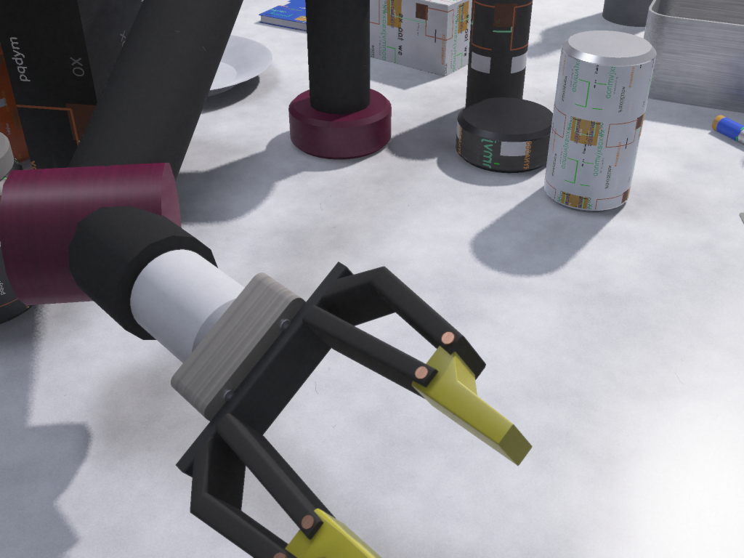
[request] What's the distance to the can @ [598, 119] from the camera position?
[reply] 59.9 centimeters
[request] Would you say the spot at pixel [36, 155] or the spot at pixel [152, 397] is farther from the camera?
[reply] The spot at pixel [36, 155]
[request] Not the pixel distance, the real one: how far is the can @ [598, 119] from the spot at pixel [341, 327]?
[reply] 36.0 centimeters
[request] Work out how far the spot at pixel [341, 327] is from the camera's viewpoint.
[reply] 31.2 centimeters
